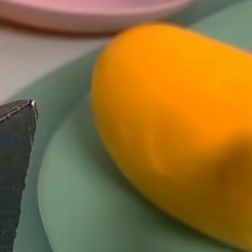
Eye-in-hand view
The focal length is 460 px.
Query: More than 10 centimeters between the camera and the spot at <8, 62>?
Result: yes
Query: At what distance from the camera does the spot at <189, 73> appear, in centimetres?
Result: 14.4
Query: How far apart are the spot at <171, 69> and the spot at <8, 62> in real space, point to point, in centimetres?
Result: 9.8
